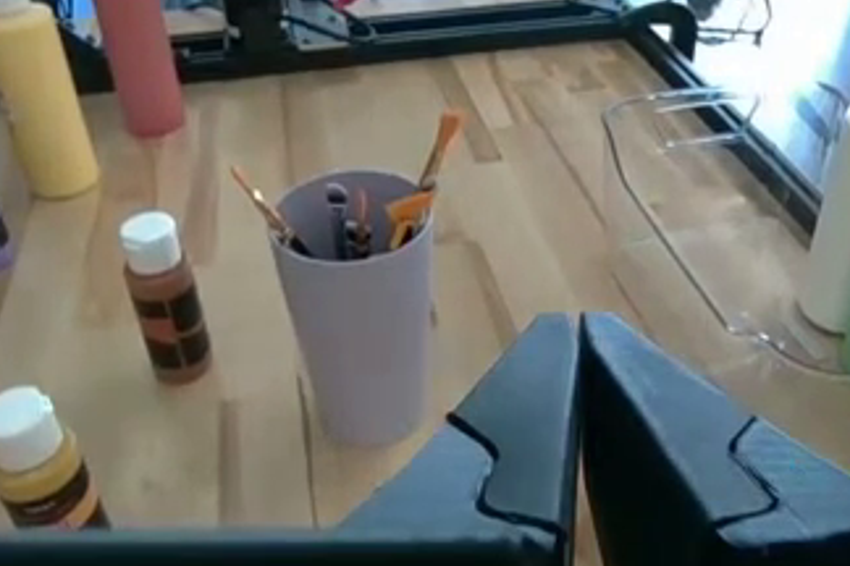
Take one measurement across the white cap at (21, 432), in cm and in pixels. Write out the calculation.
Real size ≈ 3.1 cm
Edges: (3, 395), (38, 465)
Apparent size = √((38 − 3)² + (465 − 395)²) = 78 px
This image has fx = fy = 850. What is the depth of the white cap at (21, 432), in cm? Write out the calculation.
Depth = focal length × real size ÷ apparent size = 850 × 3.1 ÷ 78 = 33.8 cm
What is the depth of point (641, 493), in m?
0.077
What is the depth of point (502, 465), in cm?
6.7
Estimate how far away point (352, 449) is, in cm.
44.1
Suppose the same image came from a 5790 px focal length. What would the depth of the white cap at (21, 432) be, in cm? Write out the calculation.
Depth = focal length × real size ÷ apparent size = 5790 × 3.1 ÷ 78 = 230.1 cm
